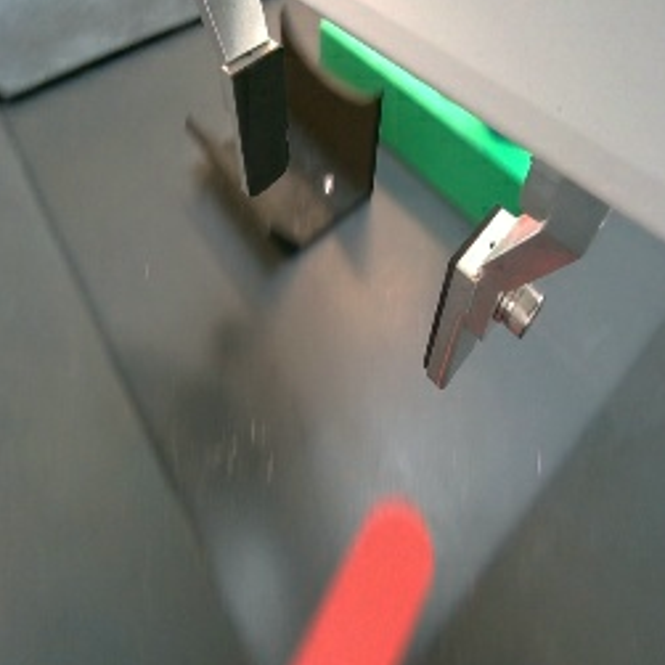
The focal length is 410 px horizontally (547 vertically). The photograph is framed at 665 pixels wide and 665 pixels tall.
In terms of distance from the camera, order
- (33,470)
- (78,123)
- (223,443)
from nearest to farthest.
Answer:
(33,470) → (223,443) → (78,123)

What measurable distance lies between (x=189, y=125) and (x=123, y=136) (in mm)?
95

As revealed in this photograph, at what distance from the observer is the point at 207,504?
0.239 meters

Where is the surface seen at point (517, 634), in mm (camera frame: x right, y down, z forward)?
(84, 102, 186)

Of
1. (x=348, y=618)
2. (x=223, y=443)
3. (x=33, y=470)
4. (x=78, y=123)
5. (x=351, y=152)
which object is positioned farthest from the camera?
(x=78, y=123)

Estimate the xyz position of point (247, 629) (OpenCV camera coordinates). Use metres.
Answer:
(-0.044, 0.116, 0.212)

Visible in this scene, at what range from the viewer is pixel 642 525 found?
19.4 cm

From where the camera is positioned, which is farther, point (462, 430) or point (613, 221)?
point (613, 221)

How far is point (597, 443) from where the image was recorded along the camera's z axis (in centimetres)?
24.6

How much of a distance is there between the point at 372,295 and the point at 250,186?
152 mm

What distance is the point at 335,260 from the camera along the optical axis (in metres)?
0.323

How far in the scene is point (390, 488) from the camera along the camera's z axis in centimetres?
24.7

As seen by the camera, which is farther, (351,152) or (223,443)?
(351,152)

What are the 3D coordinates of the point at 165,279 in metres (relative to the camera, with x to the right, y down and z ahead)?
(-0.126, -0.030, 0.310)

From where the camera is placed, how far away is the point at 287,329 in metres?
0.294

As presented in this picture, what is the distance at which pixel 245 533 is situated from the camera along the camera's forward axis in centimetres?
23.3

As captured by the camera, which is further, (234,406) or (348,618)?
(234,406)

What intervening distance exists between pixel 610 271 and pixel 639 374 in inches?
3.30

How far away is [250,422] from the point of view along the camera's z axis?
26.2 centimetres

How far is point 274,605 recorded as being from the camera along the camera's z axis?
0.217 m

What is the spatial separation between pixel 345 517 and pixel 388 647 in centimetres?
11.6

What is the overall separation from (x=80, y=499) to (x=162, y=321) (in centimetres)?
11.9

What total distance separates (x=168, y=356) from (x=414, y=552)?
20.7 centimetres
